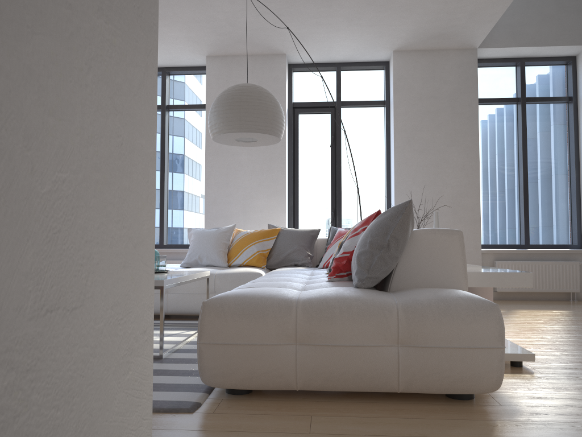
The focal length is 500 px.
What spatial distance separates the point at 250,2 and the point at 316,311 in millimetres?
3800

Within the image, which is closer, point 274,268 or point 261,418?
point 261,418

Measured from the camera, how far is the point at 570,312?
484 centimetres

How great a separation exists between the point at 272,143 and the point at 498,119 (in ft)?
12.2

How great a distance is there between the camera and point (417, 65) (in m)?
6.08

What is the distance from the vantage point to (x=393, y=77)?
240 inches

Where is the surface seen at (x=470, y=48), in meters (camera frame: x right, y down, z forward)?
(2.15, -2.04, 6.03)

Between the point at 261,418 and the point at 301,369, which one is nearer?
the point at 261,418

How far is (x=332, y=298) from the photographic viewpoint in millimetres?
2112

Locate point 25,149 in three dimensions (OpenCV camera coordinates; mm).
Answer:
(-110, -29, 208)

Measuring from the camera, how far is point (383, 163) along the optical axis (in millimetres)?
6509

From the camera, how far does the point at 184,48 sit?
19.8ft

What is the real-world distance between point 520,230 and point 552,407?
475cm

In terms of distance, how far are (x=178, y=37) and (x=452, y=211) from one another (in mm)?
3751

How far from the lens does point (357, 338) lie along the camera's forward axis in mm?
2033

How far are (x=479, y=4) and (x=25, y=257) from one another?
5536 mm

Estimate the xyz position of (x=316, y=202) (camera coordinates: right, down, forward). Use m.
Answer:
(0.33, -0.20, 6.55)

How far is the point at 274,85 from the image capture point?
6.20 meters

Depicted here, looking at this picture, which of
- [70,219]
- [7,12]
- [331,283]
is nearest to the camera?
[7,12]

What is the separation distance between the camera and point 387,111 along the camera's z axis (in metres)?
6.42

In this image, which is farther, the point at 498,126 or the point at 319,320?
the point at 498,126

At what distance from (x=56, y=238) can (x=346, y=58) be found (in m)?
6.50

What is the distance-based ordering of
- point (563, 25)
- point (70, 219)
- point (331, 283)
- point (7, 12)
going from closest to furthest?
point (7, 12)
point (70, 219)
point (331, 283)
point (563, 25)
